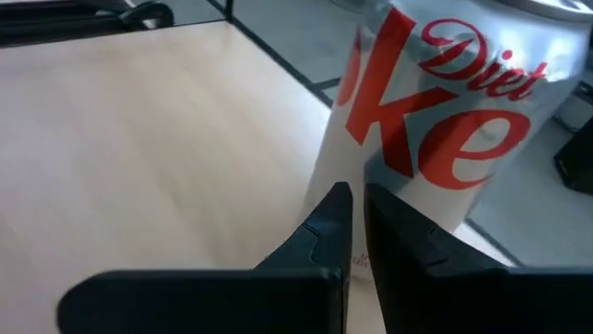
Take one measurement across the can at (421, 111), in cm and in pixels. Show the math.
True span ~ 5.9 cm
Edge pixels: (341, 82), (520, 149)
Span in the image = sqrt((520 - 341)**2 + (149 - 82)**2) = 191 px
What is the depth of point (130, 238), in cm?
13.9
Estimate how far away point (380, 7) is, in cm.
9.5
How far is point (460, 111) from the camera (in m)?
0.090
